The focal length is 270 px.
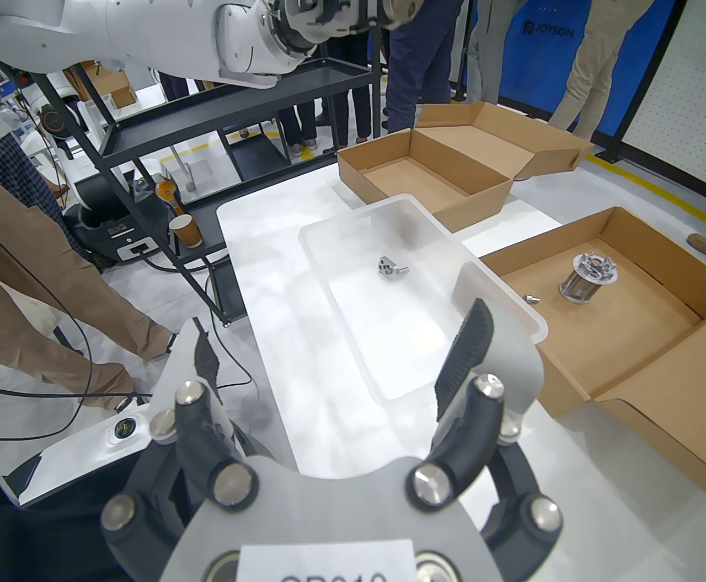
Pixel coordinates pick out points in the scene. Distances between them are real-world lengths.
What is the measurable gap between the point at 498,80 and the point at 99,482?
8.226 ft

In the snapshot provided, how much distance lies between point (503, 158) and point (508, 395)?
666 mm

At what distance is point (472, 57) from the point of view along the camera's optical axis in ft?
4.975

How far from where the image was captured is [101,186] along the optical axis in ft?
4.249

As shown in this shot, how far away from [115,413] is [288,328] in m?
1.099

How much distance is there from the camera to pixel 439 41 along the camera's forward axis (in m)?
0.997

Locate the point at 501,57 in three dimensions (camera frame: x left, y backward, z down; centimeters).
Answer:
(-91.5, -147.4, -137.7)

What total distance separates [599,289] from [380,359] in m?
0.361

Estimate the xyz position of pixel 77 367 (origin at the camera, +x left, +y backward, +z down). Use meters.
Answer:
(0.925, -0.849, 0.276)

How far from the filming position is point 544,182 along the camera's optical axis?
63.62 inches

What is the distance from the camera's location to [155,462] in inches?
2.73

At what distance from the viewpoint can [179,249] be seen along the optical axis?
92.0cm

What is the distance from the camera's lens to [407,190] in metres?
0.610

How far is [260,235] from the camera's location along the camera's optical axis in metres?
0.567

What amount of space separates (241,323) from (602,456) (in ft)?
4.037

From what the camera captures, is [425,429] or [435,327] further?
[435,327]

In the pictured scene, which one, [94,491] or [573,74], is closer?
[94,491]

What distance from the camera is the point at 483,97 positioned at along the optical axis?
1.643 m

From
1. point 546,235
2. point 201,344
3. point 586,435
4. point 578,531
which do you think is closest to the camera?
point 201,344

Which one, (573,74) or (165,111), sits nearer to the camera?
(165,111)

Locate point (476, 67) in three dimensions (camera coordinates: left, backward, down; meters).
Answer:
(-0.791, -1.551, -1.361)

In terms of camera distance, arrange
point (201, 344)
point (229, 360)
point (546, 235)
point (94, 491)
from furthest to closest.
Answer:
point (229, 360) > point (94, 491) > point (546, 235) > point (201, 344)

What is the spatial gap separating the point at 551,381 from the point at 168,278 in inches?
67.04
